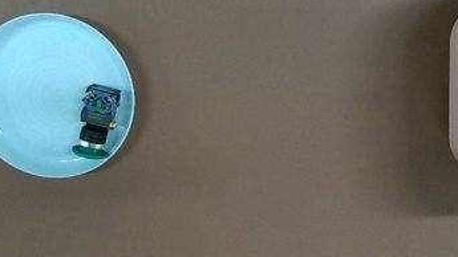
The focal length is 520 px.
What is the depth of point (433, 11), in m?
0.556
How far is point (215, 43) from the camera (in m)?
0.565
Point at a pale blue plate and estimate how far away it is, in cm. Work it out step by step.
Pixel: (31, 72)
Endpoints: (51, 13), (51, 176)
Span in the image = 176 - 13 = 163 px
True span ≈ 18.2 cm
Distance = focal length × true span / span in the image = 520 × 18.2 / 163 = 58.1 cm
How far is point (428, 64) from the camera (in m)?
0.568
